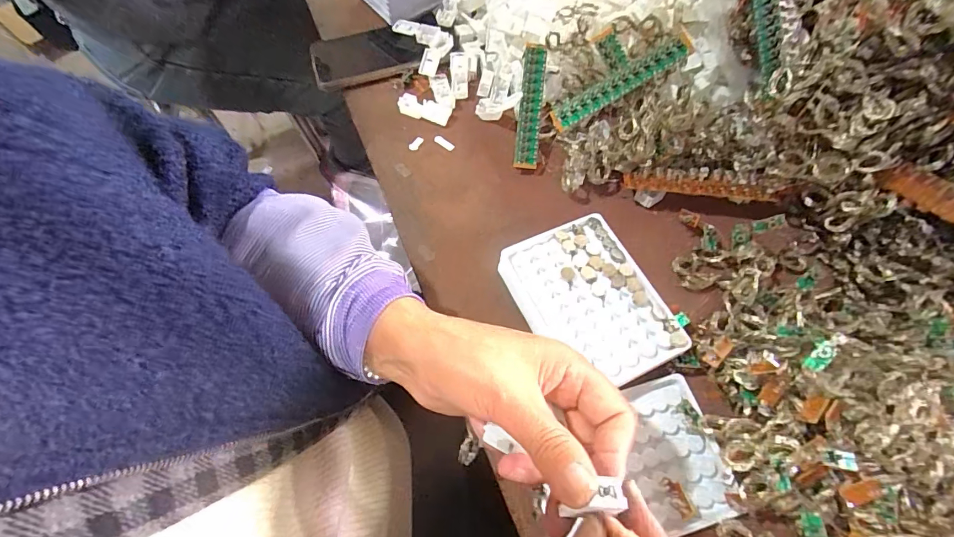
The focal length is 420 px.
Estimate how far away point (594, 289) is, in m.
0.327
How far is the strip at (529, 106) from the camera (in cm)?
41.6
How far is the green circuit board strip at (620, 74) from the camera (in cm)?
37.4
